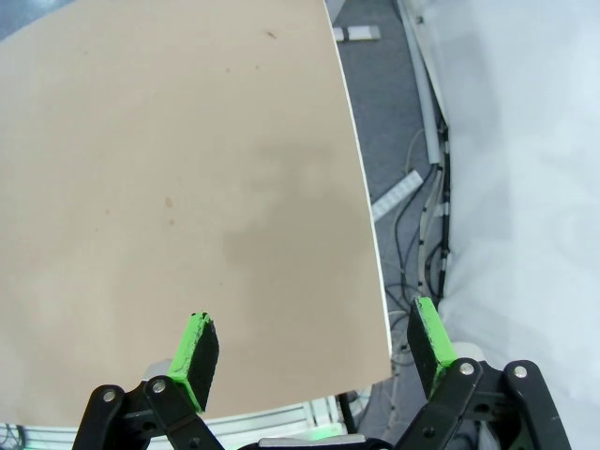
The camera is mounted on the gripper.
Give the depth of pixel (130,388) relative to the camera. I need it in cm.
38.4 centimeters
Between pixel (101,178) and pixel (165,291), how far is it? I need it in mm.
153 millimeters
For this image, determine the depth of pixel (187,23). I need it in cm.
33.6 centimeters
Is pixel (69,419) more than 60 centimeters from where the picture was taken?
no
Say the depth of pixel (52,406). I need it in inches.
14.6 inches
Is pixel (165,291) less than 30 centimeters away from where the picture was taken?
no
